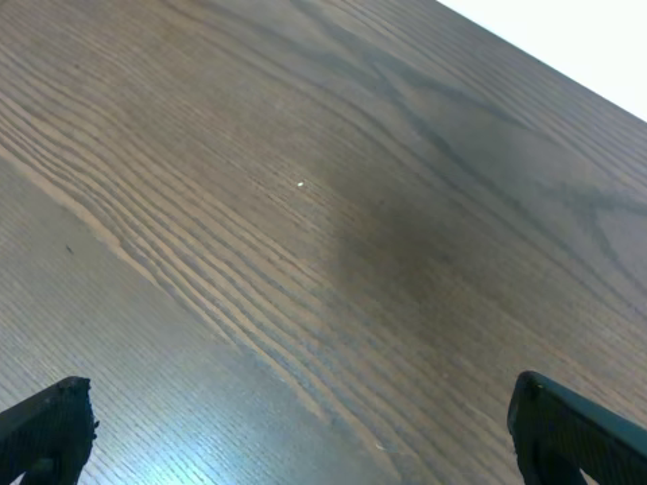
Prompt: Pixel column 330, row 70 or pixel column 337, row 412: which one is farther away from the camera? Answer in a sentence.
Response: Pixel column 330, row 70 sits farther back.

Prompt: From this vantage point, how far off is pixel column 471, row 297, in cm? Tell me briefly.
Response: Approximately 33.2 centimeters.

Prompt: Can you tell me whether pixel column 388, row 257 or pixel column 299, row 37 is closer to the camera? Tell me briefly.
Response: Looks like pixel column 388, row 257.

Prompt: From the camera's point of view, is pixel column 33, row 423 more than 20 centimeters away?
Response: No.

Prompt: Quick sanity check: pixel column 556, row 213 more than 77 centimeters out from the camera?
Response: No.

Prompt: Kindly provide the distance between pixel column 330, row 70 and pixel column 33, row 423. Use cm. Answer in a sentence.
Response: They're about 36.0 centimeters apart.

